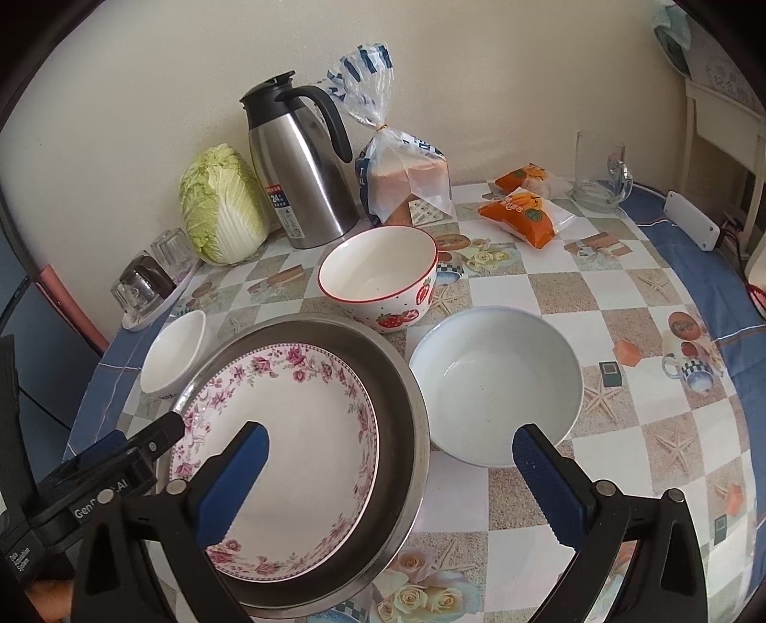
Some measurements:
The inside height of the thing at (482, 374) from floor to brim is 4 cm.
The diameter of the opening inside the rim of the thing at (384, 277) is 11 cm.
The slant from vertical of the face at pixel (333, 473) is 87°.
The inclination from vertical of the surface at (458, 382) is 52°.
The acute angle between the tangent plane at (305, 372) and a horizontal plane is 41°.
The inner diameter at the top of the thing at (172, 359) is 11 cm.
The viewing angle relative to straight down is 46°.
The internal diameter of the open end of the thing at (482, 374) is 10 cm.
